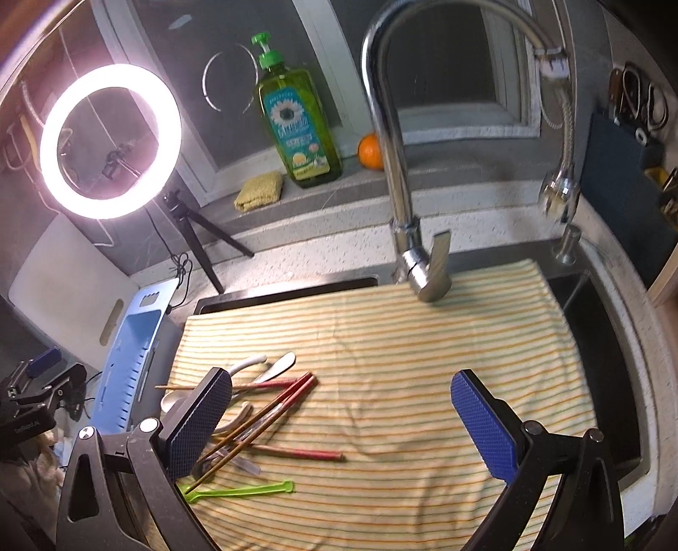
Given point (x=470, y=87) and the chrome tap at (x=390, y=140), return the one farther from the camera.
Point (x=470, y=87)
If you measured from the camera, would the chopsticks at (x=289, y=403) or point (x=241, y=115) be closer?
The chopsticks at (x=289, y=403)
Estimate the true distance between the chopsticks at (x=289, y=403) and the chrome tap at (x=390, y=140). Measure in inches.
10.8 inches
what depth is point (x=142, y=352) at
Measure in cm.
42.5 centimetres
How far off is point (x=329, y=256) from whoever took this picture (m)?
0.437 metres
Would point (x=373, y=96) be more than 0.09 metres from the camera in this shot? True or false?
True
